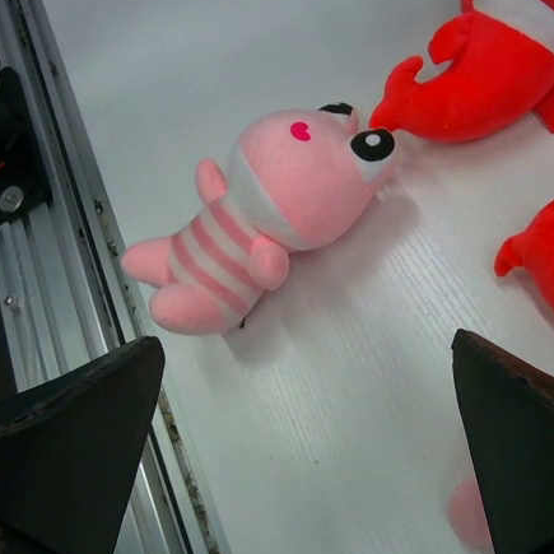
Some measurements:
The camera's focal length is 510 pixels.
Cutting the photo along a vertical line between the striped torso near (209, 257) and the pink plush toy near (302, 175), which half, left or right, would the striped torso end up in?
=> Left.
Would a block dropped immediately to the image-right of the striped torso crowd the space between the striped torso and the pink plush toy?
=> Yes.
